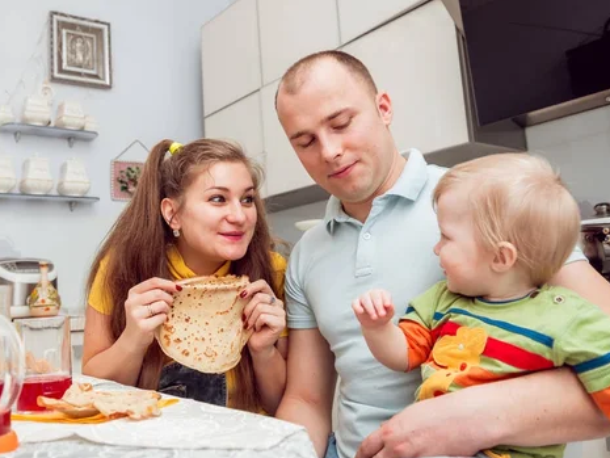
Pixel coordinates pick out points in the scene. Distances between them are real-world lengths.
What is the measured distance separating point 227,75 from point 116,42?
0.71 meters

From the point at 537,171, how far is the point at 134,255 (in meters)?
1.00

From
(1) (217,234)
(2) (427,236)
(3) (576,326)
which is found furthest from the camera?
(1) (217,234)

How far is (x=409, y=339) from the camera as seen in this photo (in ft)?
3.48

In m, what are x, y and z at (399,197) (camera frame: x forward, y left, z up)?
(1.28, -0.20, 0.07)

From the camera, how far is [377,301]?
966mm

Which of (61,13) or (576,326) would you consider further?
(61,13)

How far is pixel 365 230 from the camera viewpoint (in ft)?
4.16

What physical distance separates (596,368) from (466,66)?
1683 mm

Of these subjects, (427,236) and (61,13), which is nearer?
(427,236)

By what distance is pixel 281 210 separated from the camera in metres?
3.73

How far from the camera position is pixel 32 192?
308 centimetres

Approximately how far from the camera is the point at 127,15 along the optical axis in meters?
3.67

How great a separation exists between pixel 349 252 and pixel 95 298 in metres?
0.70

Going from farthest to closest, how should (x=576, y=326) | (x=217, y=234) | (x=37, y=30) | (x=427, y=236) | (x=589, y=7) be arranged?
(x=37, y=30) > (x=589, y=7) > (x=217, y=234) > (x=427, y=236) > (x=576, y=326)

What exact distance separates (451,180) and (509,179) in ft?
0.31

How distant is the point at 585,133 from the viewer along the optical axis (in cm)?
233

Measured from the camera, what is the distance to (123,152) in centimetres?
356

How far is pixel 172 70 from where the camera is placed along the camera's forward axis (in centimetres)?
383

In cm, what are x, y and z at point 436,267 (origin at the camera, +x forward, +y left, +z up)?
(120, -26, -8)

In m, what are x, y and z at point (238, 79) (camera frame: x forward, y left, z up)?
(3.51, 0.39, 0.88)

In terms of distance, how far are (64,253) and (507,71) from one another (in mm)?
2455

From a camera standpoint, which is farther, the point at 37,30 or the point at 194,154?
the point at 37,30
